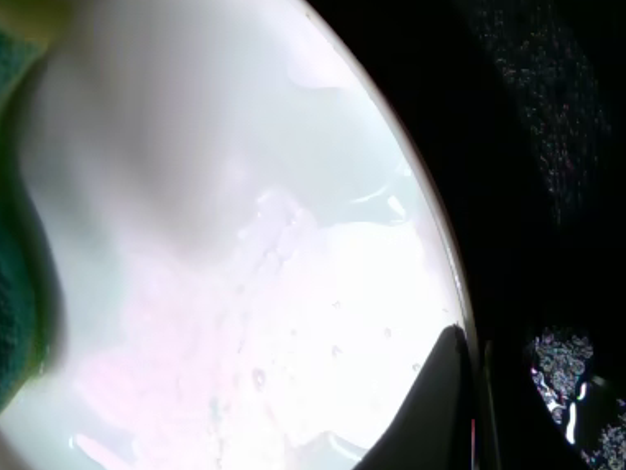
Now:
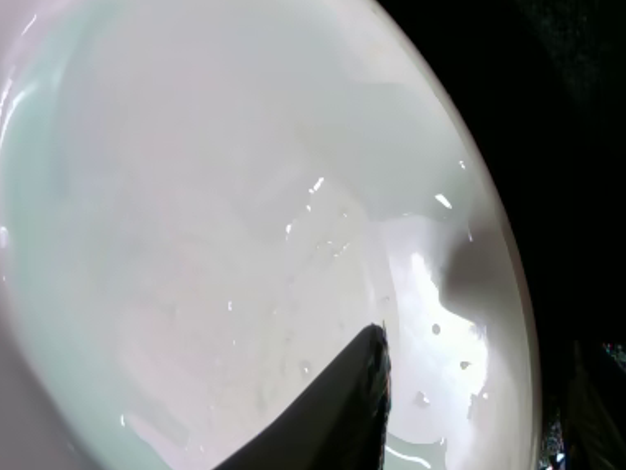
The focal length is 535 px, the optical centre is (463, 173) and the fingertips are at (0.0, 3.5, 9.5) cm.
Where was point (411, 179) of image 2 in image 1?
[355, 182]
